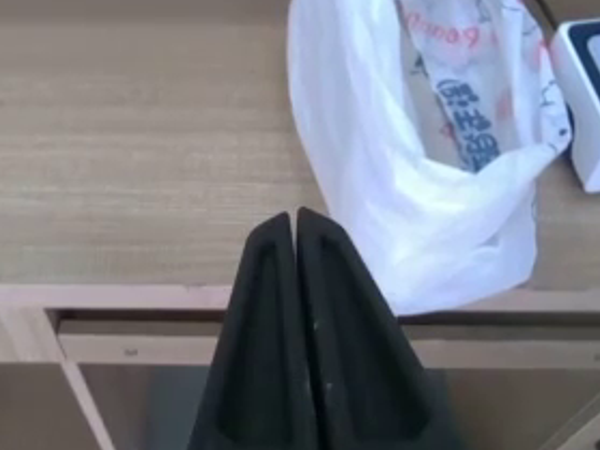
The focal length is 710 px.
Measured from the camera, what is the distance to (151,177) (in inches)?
19.84

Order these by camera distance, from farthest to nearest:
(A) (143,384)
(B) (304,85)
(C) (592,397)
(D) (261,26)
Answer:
(A) (143,384)
(C) (592,397)
(D) (261,26)
(B) (304,85)

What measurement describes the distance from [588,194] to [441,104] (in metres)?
0.125

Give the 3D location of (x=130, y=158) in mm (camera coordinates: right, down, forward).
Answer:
(-124, -48, 512)

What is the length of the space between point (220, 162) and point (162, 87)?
0.091 meters

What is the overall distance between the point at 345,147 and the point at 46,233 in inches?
8.08

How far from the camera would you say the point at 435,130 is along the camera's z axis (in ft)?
1.830

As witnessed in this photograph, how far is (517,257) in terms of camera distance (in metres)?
0.467

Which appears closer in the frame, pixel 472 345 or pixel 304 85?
pixel 304 85

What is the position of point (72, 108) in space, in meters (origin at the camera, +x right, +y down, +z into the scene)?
(-0.175, -0.088, 0.537)

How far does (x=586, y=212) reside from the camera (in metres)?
0.525

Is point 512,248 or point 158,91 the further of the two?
point 158,91

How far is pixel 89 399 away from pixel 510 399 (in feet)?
1.733

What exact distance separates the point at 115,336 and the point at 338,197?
212 millimetres

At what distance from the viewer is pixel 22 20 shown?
0.595 meters

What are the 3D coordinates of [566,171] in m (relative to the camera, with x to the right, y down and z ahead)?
(0.191, -0.038, 0.545)

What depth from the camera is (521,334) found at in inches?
22.50

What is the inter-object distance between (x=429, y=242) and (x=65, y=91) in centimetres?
31.5

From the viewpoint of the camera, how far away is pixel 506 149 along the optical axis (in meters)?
0.514

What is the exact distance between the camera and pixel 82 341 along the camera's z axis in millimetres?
530

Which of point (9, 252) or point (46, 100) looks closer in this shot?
point (9, 252)

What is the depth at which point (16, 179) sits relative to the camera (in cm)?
49.0

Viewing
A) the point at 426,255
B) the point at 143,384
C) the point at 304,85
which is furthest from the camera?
the point at 143,384
